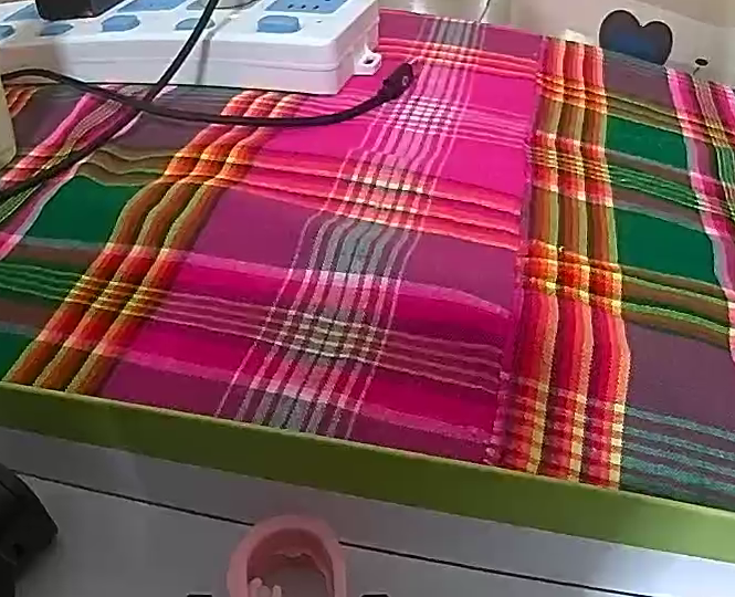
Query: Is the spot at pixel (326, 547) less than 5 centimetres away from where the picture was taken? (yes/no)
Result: no
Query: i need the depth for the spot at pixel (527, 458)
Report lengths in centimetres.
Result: 15.3
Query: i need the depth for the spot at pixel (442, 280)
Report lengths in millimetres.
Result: 193
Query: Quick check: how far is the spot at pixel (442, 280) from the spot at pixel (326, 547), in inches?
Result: 3.8
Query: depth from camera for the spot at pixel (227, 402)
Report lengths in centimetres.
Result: 16.1
